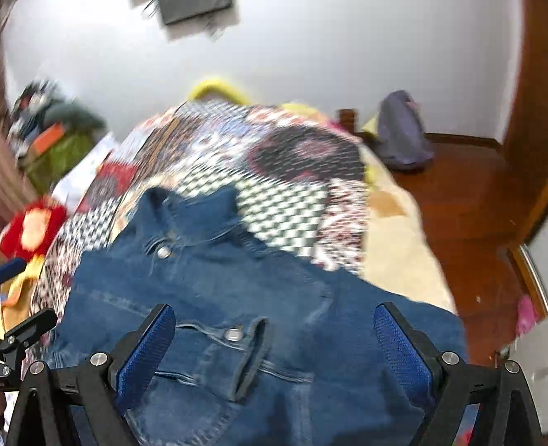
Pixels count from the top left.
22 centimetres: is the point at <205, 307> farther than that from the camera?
Yes.
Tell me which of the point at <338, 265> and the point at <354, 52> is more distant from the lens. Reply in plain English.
Between the point at <338, 265> and the point at <354, 52>, the greater distance from the camera belongs to the point at <354, 52>.
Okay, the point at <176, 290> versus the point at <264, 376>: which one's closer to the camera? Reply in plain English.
The point at <176, 290> and the point at <264, 376> differ in depth, and the closer of them is the point at <264, 376>.
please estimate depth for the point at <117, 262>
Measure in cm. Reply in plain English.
By my estimate, the point at <117, 262> is 38.6 centimetres from the camera.
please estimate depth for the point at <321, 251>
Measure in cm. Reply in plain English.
The z-distance from the camera to the point at <321, 251> is 35.1 centimetres.
